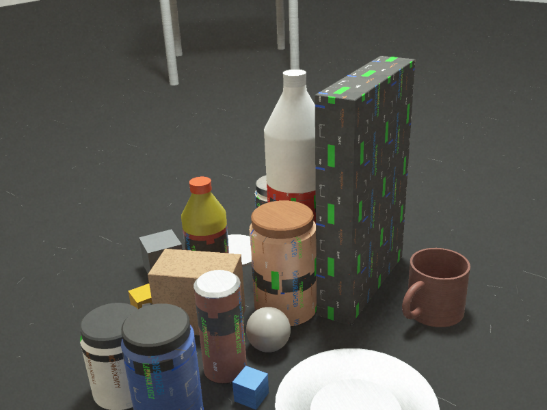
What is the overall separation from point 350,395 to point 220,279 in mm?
202

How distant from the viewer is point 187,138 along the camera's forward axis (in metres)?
1.477

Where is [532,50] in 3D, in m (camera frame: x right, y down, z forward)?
(0.889, -0.528, 2.090)

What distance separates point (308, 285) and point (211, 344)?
0.531 feet

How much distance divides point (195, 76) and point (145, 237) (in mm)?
1127

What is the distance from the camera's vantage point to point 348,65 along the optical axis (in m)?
2.012

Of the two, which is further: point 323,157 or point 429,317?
point 429,317

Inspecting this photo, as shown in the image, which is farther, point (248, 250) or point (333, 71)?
point (333, 71)

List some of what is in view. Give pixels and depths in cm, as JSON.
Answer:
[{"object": "ball", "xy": [268, 329], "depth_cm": 75.1}, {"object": "block", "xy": [250, 387], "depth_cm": 68.7}, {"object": "jar", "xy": [161, 359], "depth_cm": 58.1}, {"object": "box", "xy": [361, 183], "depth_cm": 74.7}]

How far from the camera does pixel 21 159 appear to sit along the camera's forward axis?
4.590 feet

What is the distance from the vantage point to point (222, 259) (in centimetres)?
81.0

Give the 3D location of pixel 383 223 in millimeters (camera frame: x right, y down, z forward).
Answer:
(153, 25, 852)

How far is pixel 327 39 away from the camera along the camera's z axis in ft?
7.761

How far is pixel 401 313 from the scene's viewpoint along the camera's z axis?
2.766 ft

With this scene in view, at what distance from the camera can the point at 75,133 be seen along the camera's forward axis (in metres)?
1.539

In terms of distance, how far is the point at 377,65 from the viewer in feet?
2.637

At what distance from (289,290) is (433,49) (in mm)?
1618

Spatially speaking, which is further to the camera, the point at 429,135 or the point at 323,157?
the point at 429,135
